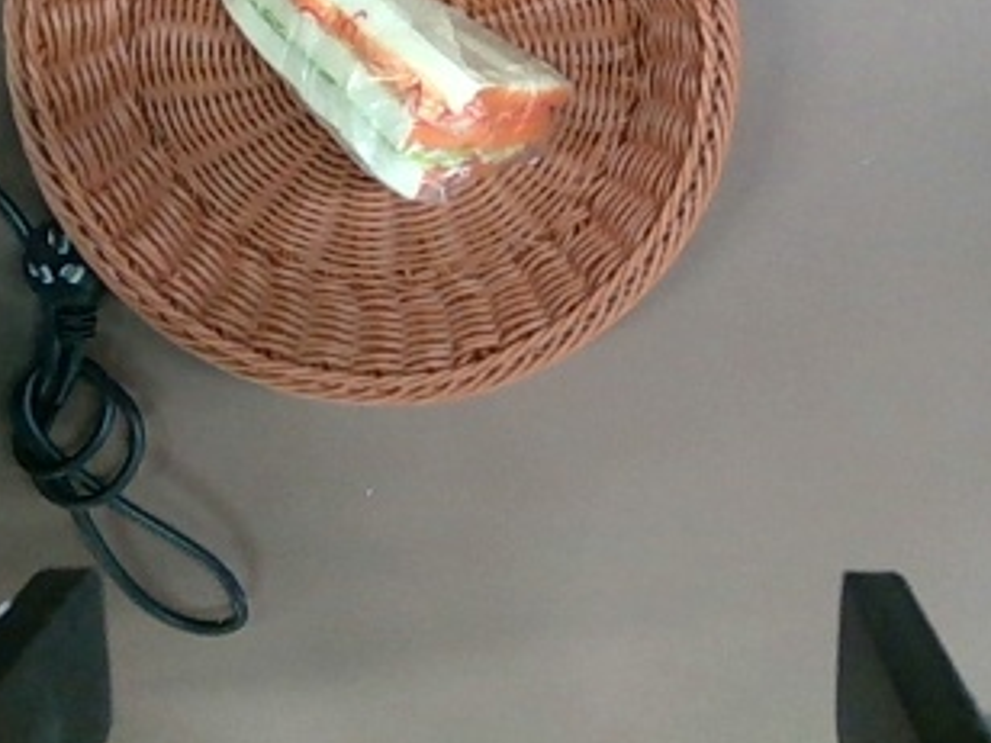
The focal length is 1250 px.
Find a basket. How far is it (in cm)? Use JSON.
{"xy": [178, 275], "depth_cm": 53.5}
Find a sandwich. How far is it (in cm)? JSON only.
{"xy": [384, 46], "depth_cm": 44.9}
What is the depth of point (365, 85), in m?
0.450
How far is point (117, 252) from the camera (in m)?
0.518
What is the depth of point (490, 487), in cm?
61.7
